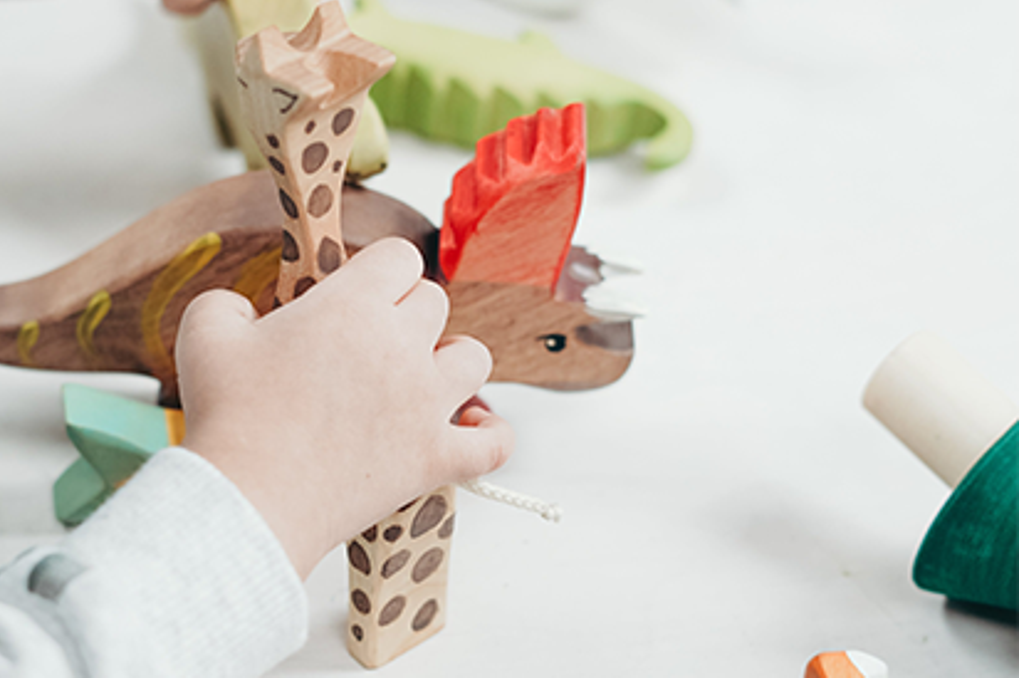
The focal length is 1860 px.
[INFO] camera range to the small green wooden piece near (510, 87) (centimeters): 67
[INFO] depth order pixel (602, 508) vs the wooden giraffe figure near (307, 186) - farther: pixel (602, 508)
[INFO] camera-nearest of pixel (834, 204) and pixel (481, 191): pixel (481, 191)
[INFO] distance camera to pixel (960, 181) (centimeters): 68
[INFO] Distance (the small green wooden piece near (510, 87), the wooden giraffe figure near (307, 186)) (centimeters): 21
